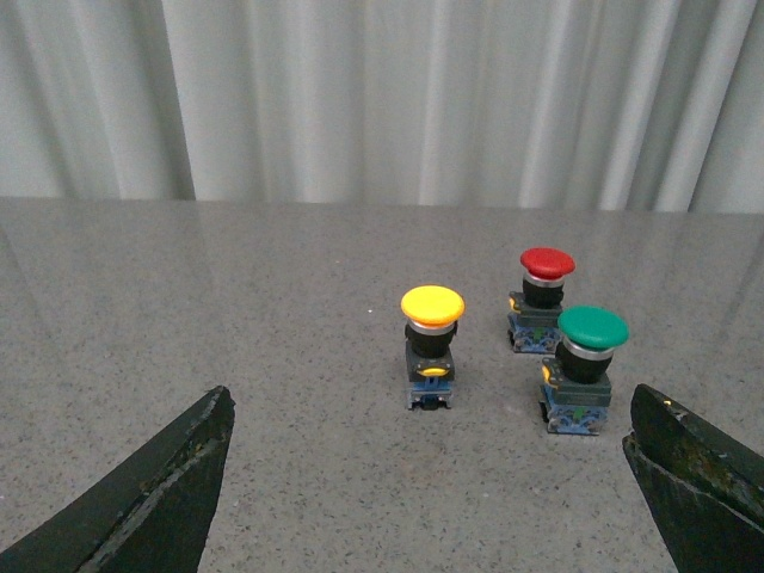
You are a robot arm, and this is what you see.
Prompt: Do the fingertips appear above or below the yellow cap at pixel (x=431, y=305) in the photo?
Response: below

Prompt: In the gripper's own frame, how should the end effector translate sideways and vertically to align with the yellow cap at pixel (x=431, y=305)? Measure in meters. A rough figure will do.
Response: right: 0.02 m, down: 0.08 m

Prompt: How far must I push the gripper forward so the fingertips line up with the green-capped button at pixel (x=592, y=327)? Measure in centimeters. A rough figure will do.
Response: 15 cm

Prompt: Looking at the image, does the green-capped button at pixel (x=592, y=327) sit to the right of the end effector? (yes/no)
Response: yes

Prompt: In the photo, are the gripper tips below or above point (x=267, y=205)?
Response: below

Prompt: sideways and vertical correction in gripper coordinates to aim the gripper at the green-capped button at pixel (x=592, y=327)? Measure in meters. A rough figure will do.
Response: right: 0.11 m, down: 0.08 m

